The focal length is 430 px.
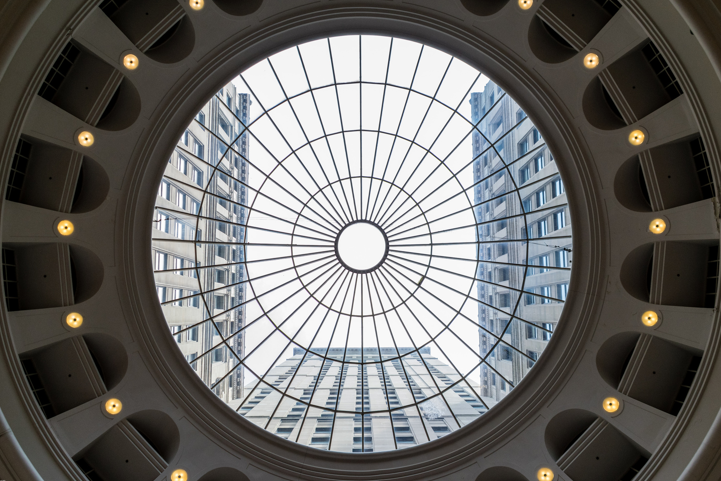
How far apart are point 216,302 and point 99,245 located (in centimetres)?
1105

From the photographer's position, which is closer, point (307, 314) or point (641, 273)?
point (641, 273)

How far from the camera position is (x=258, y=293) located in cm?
1745

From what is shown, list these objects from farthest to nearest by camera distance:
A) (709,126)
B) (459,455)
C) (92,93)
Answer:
(459,455), (92,93), (709,126)

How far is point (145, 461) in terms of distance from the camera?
14903 millimetres

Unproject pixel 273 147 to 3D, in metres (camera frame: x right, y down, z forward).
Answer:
(-3.35, -3.57, 16.76)

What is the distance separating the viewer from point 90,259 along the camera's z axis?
14660mm

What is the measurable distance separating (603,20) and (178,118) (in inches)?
544

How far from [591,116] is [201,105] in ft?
42.3

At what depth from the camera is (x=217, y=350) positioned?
68.1 ft

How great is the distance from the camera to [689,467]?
1060 centimetres

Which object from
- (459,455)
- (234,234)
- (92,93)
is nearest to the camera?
(92,93)

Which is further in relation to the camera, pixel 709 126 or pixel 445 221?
pixel 445 221

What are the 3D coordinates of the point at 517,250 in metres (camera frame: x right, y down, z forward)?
(9.78, 0.62, 27.02)

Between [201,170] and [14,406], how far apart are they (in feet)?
59.4

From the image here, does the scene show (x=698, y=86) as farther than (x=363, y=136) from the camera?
No

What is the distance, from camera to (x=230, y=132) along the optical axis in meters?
20.8

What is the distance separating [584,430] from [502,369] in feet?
28.5

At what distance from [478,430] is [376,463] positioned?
3.93m

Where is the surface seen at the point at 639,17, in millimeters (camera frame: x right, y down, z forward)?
(7334, -5847, 11399)

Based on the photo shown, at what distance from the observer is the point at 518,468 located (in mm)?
15258

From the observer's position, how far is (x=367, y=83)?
15555 millimetres

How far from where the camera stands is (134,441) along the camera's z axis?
1471 centimetres
